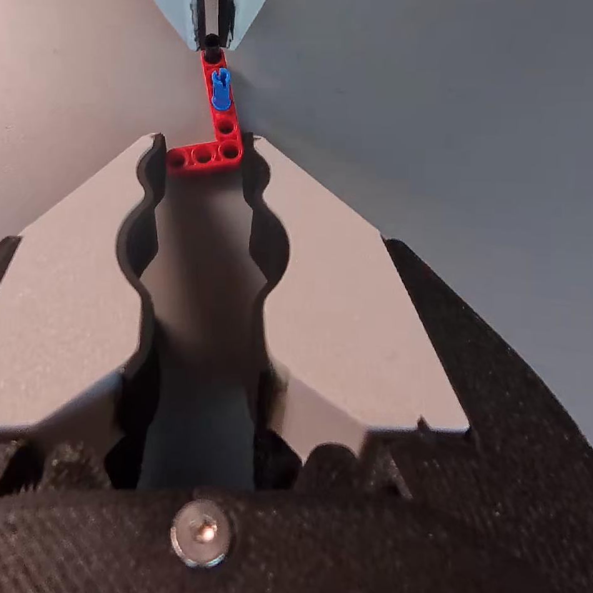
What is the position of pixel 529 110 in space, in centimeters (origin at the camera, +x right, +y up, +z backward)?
(7.1, 6.1, -16.4)

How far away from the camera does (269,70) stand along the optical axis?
15.2 cm

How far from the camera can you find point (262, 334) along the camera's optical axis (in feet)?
0.261

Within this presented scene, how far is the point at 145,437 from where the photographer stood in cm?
13.9

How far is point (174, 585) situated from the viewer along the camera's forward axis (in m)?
0.052

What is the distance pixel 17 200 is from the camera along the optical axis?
138 millimetres

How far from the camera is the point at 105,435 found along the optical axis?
73 mm

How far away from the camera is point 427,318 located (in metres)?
0.087

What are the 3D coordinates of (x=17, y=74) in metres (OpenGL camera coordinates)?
(-0.091, 0.073, -0.140)

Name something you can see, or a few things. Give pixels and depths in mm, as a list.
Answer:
- red L-beam (219, 134): 141 mm

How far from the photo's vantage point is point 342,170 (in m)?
0.154
